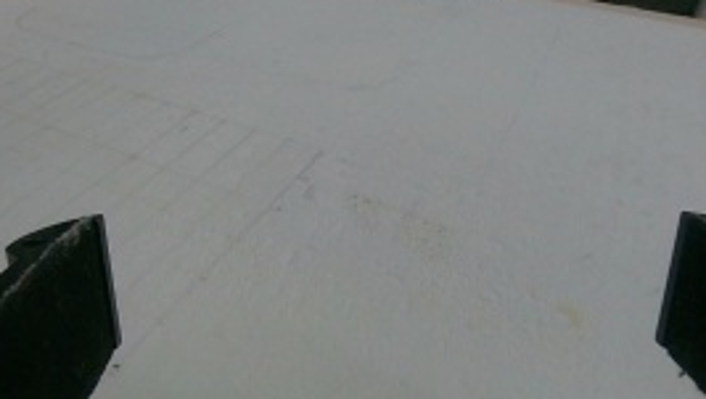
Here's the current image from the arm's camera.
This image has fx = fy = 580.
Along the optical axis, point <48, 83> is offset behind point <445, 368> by 13.9 cm.
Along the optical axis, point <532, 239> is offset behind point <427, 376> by 5.3 cm.
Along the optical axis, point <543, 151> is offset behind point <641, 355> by 9.3 cm.
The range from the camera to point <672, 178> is 27.2 cm.
